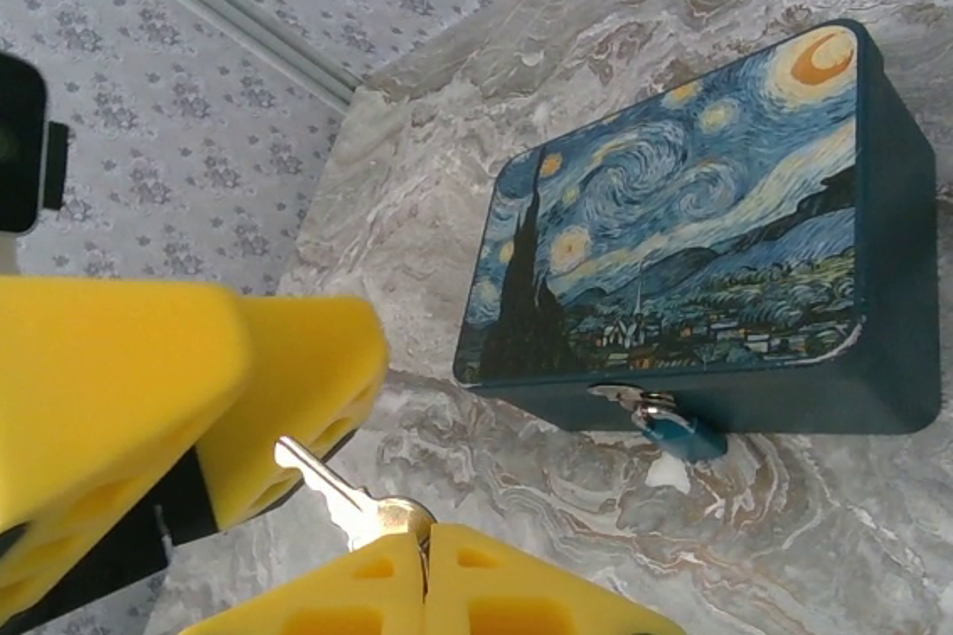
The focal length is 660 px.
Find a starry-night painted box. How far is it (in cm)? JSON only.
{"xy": [684, 233], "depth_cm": 23.9}
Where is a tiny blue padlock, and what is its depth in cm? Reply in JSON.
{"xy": [670, 432], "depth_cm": 26.6}
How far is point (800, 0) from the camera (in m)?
0.338
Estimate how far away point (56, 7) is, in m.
0.685
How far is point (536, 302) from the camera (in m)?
0.286
